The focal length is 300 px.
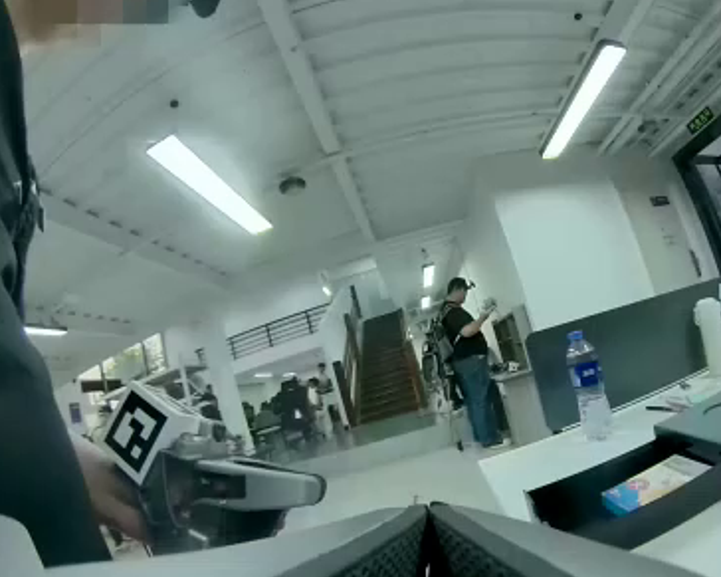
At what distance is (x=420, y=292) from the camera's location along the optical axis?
3878 millimetres

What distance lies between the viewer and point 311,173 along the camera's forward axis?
8.790 ft

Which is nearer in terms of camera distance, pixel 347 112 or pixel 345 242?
pixel 347 112

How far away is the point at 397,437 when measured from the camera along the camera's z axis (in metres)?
3.312

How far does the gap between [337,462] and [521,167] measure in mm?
3971

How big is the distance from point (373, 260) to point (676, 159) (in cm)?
418.6

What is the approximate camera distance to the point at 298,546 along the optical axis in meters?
0.061

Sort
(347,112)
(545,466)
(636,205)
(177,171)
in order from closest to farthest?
(545,466), (177,171), (347,112), (636,205)

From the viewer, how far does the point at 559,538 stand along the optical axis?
5.0cm

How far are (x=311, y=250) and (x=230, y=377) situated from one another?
6.445 feet

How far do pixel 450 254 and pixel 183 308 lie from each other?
3774mm

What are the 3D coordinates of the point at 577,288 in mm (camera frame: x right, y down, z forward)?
(1993, -78, 2349)

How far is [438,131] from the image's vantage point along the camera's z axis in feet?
7.792

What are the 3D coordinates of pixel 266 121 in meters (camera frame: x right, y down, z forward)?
(-0.674, -1.154, 2.055)

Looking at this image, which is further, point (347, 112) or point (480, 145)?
point (480, 145)

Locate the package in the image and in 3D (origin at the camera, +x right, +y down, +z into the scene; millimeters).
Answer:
(662, 480), at (347, 213, 188)

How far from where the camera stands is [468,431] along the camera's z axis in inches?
118.12

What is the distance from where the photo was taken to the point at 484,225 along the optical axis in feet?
9.921
